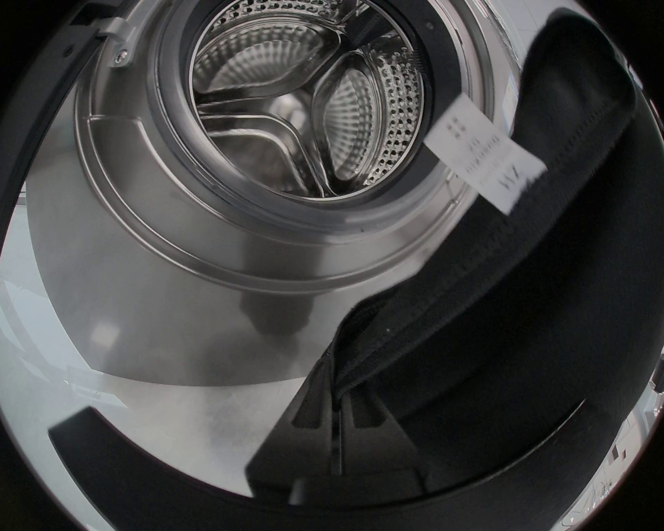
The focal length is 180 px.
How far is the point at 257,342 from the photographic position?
0.21 meters

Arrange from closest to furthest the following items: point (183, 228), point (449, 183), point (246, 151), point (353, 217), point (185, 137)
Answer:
1. point (185, 137)
2. point (183, 228)
3. point (353, 217)
4. point (449, 183)
5. point (246, 151)

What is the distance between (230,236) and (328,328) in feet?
0.59

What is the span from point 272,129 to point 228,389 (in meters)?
0.51

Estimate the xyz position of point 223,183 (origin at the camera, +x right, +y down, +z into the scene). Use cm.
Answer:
(-7.9, -5.9, 11.2)

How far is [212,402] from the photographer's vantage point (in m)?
0.21

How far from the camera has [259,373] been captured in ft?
0.83

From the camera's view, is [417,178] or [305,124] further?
[305,124]

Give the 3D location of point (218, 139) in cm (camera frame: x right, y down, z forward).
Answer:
(-23.6, -26.0, 28.5)

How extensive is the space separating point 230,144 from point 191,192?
0.30 meters

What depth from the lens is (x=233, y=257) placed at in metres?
0.14

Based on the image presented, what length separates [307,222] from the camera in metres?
0.16

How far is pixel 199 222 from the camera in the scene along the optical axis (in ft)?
0.39

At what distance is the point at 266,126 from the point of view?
306mm

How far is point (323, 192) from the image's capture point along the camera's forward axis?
44.8cm

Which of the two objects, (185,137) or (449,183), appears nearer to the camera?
(185,137)

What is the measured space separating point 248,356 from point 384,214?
0.25 m
